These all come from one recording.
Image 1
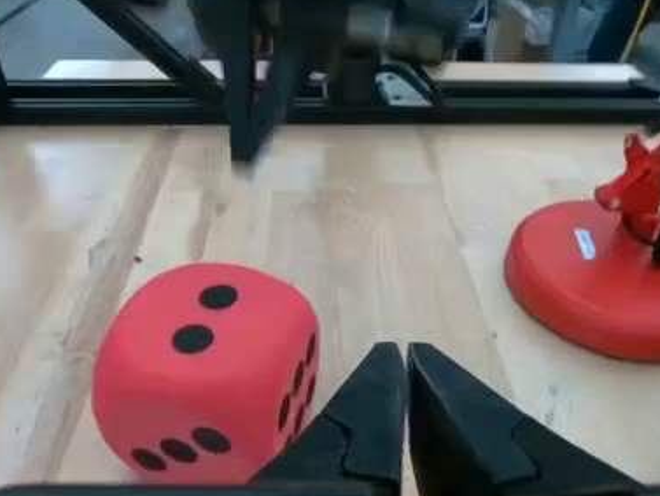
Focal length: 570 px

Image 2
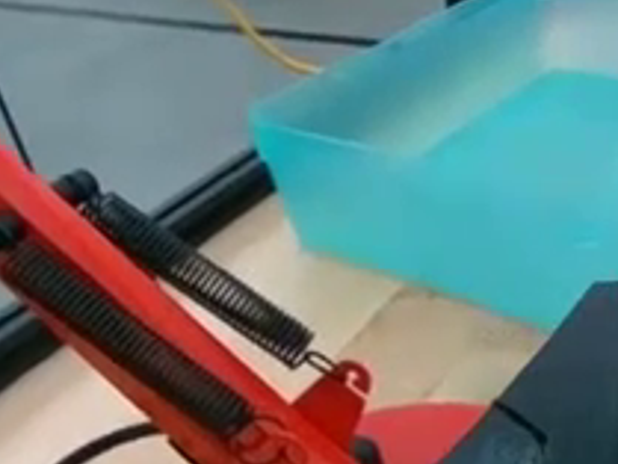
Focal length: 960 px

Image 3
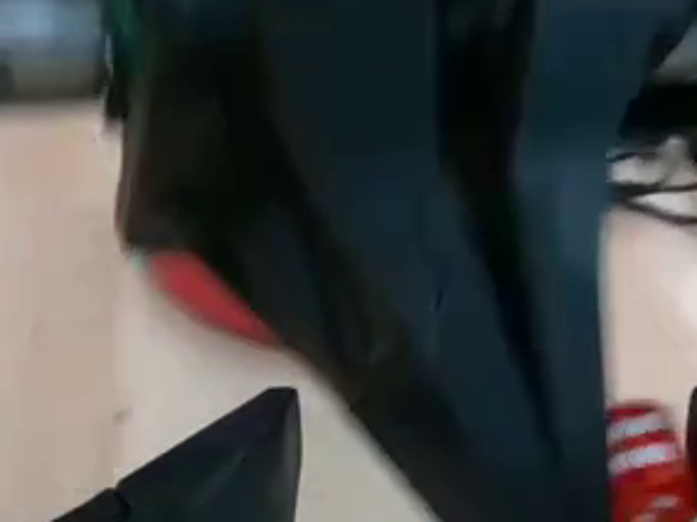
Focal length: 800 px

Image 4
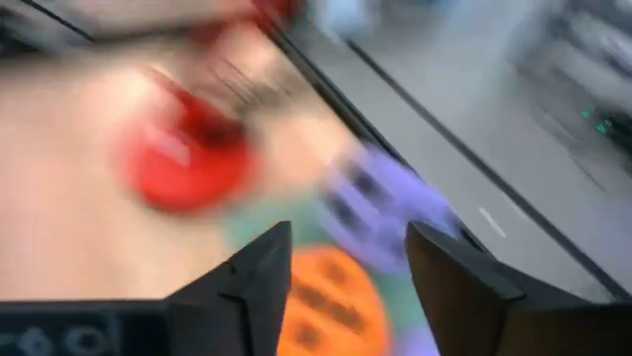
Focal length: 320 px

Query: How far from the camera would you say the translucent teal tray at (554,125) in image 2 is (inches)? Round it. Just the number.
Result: 20
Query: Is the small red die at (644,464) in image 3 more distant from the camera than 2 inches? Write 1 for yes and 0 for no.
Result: 1
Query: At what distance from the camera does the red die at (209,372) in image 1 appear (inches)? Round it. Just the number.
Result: 9
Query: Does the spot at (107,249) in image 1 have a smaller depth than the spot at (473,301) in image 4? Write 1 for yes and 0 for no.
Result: 0
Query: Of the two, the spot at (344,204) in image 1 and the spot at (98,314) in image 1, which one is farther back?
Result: spot at (344,204) in image 1
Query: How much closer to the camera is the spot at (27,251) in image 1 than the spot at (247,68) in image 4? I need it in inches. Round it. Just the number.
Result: 4
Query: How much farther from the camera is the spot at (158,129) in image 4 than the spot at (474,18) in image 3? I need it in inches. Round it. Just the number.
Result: 10
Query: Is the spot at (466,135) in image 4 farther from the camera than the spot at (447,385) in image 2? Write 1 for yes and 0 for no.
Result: 1
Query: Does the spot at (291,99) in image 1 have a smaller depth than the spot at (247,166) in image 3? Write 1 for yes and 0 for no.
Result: 0
